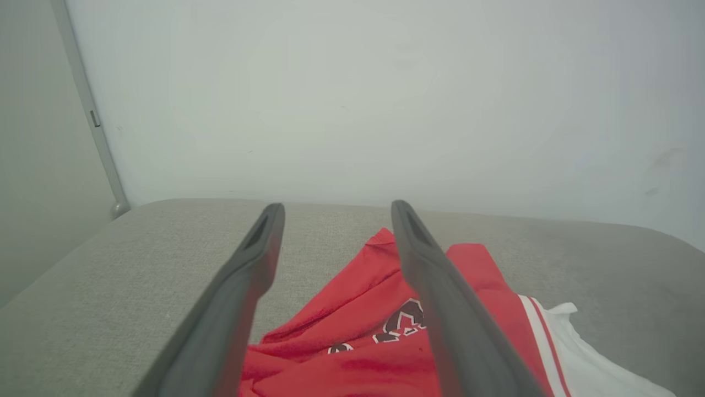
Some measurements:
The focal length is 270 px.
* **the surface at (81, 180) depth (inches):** 22
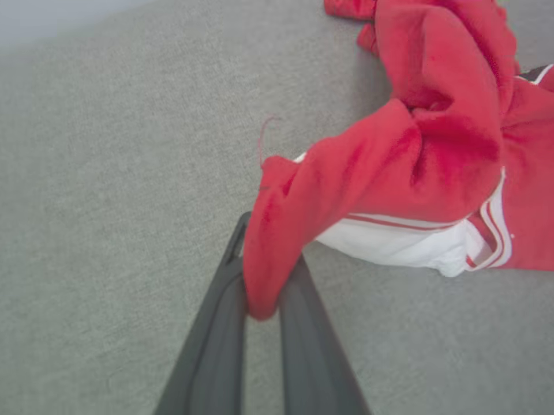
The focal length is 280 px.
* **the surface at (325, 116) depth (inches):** 9
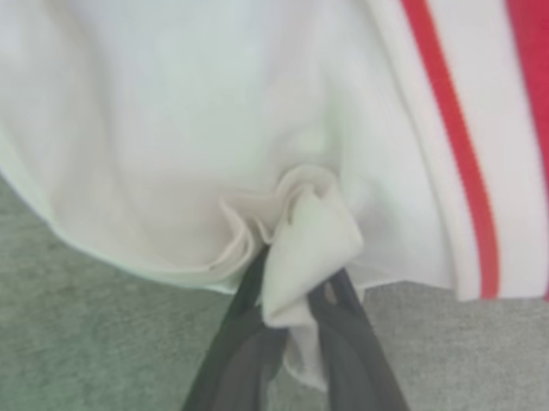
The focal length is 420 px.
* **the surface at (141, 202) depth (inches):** 3
